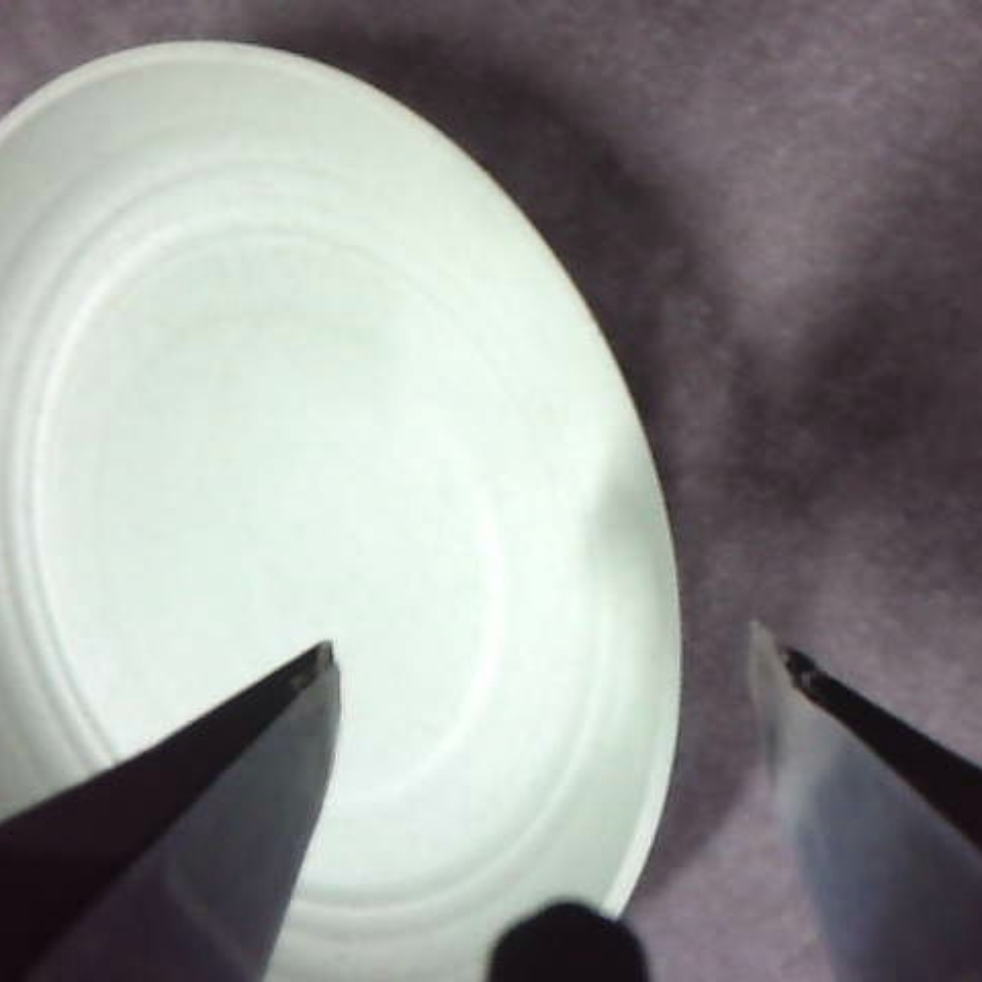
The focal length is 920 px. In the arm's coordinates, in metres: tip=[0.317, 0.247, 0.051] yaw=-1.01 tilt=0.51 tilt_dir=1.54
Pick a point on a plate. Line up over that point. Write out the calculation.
Plate: pixel (252, 387)
Spot straight below the gripper: (614, 627)
Error right in the image ≈ -0.088 m
Error up in the image ≈ 0.040 m
Image right, in the arm's axes = (cos(yaw), sin(yaw)) = (cos(-1.01), sin(-1.01)) = (0.532, -0.847)
Image up, in the arm's axes = (-sin(yaw), cos(yaw)) = (0.847, 0.532)
Move = error right * image right + error up * image up = -0.088 * (0.532, -0.847) + 0.040 * (0.847, 0.532) = (-0.013, 0.096) m
Goal = tip + move = (0.317, 0.247) + (-0.013, 0.096) = (0.304, 0.343) m
Distance to move = sqrt((-0.013)^2 + 0.096^2) = 0.097 m
Lined up already (within 0.02 m)? 0.097 >= 0.02, so no
